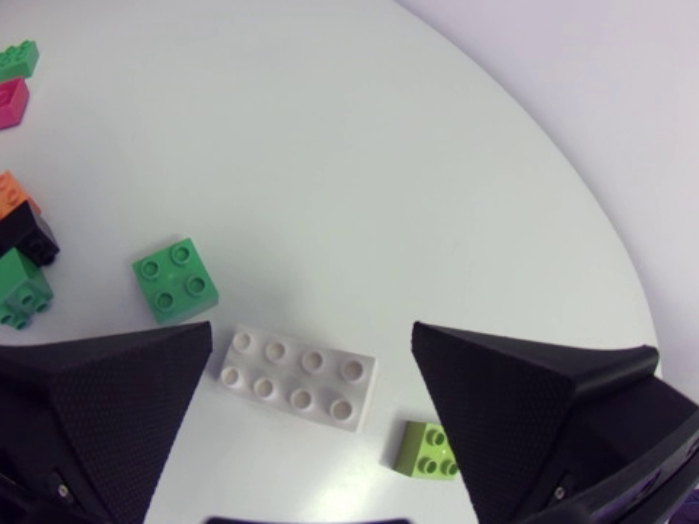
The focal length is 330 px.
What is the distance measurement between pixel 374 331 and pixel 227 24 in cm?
28.0

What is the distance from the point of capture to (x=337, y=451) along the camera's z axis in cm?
15.3

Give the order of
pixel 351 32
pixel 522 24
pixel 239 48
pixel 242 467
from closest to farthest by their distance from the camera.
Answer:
pixel 242 467 < pixel 239 48 < pixel 351 32 < pixel 522 24

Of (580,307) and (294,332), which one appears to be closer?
(294,332)

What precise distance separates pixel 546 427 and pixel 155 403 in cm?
8.8

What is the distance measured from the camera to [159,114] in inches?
6.81

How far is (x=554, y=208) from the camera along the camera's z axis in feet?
1.029

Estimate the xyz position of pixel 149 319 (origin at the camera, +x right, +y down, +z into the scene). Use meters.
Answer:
(-0.096, 0.029, 0.138)

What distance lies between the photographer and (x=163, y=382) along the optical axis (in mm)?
74

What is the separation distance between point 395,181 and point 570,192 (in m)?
0.280

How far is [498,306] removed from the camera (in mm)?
229

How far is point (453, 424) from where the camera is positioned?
8.2cm

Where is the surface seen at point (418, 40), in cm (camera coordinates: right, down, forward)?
(9.1, -26.6, 33.1)

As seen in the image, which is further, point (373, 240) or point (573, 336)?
point (573, 336)

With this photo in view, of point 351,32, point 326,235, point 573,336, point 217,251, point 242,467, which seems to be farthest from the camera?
point 351,32

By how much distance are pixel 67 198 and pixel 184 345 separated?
13.3 centimetres

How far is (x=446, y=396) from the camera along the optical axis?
0.087 metres

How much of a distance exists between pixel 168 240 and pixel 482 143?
0.940 feet

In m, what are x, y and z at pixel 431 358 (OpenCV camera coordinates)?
(0.025, 0.029, 0.096)

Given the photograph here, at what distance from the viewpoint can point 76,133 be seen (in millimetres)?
145

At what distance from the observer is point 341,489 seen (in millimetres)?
146

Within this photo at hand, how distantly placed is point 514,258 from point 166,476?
0.929 ft

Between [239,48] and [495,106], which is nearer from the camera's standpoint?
[239,48]
